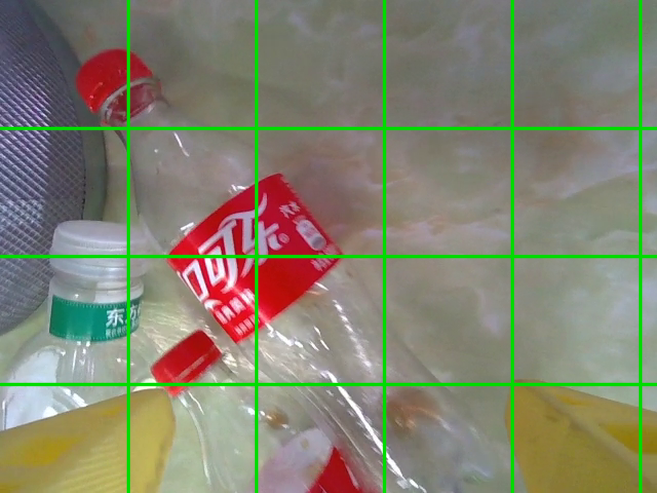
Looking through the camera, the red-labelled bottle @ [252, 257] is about 15 centimeters away.
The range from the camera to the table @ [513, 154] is 19 centimeters.
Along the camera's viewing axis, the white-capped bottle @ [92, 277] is 18 centimeters out.
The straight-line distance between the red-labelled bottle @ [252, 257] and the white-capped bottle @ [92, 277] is 8 centimeters.
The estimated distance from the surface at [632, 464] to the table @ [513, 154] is 16 centimeters.
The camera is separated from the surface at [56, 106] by 18 centimeters.
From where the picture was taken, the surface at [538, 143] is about 19 centimeters away.
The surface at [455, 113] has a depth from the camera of 19 centimeters.
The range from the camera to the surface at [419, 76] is 19 centimeters.
